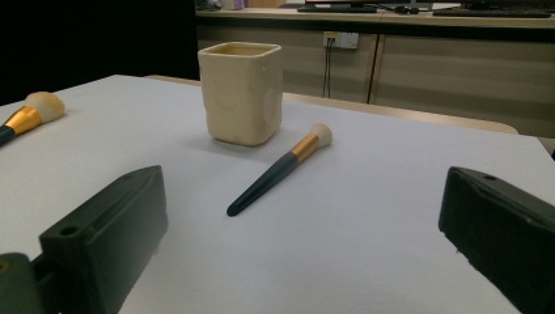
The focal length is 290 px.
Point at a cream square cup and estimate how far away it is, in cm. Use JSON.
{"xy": [241, 92], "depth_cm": 31.0}
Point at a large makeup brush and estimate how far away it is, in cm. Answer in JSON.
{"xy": [25, 114], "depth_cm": 38.7}
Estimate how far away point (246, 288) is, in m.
0.19
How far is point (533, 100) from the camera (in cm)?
123.4
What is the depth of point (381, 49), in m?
1.40
